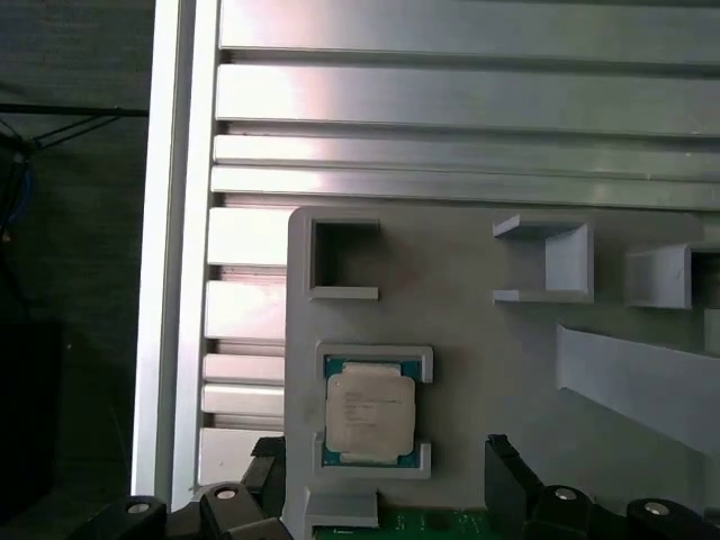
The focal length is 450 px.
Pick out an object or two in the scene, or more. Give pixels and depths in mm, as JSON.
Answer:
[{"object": "green memory stick", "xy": [433, 524], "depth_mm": 215}]

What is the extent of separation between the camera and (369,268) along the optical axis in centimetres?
23.3

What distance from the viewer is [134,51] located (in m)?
1.126

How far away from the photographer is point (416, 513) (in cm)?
22.4

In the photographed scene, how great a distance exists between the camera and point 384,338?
231mm

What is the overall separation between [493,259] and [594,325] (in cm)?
6.3

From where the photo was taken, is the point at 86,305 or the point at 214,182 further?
the point at 86,305

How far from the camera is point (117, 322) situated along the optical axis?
3.592 feet

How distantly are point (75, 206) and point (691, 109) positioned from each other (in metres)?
1.248

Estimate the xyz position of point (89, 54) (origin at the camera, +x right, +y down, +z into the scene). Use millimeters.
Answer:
(-687, -564, 1130)

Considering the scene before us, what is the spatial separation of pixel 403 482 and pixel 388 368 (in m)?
0.062

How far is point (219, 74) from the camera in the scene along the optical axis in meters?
0.245

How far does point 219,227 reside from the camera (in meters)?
0.243

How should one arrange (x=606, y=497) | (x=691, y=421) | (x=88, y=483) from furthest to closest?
(x=88, y=483), (x=606, y=497), (x=691, y=421)

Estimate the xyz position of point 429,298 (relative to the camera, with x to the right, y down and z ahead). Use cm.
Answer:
(3.7, 1.2, 23.2)

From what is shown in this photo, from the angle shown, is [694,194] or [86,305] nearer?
[694,194]

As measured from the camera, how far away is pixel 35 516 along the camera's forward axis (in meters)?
1.078

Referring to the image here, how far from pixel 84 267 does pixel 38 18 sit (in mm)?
657
